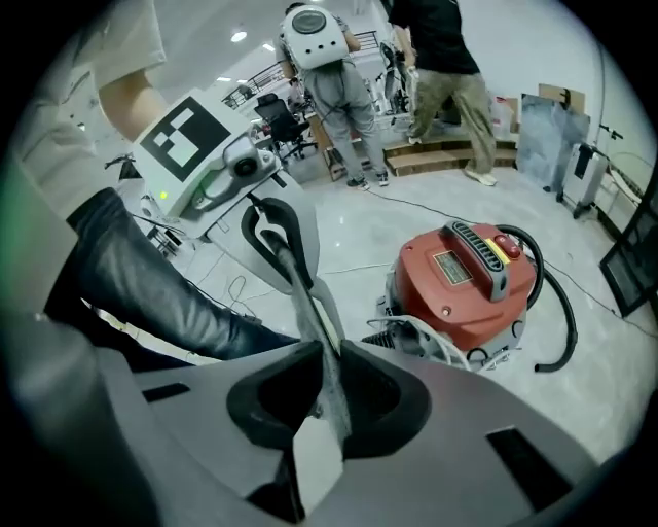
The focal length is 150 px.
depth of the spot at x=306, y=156 I'd estimate 88.7 inches.
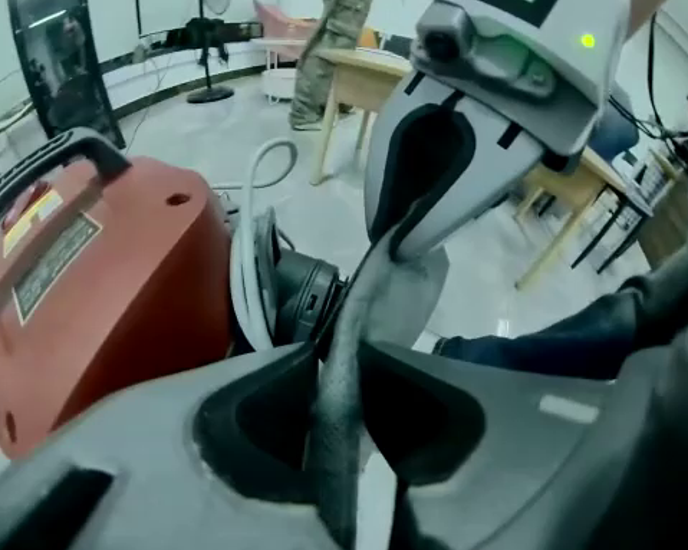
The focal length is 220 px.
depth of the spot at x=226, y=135 I'd estimate 35.9 inches.
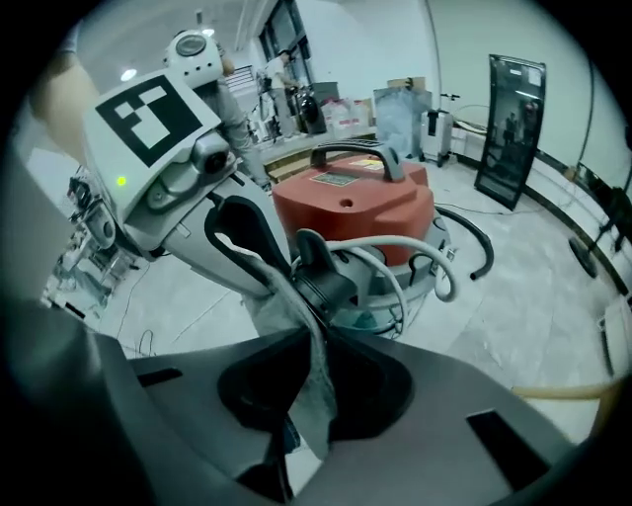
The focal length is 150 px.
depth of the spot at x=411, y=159 I'd estimate 54.4 inches.
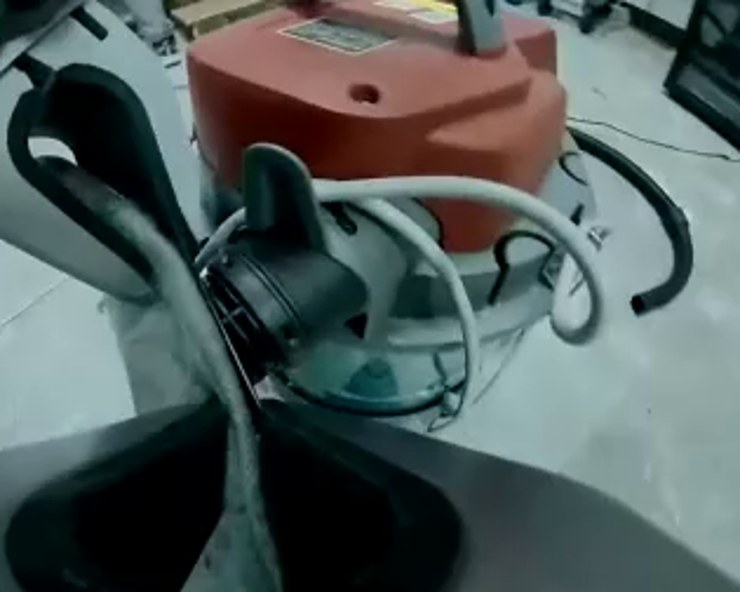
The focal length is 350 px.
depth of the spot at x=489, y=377 I'd estimate 21.1 inches.
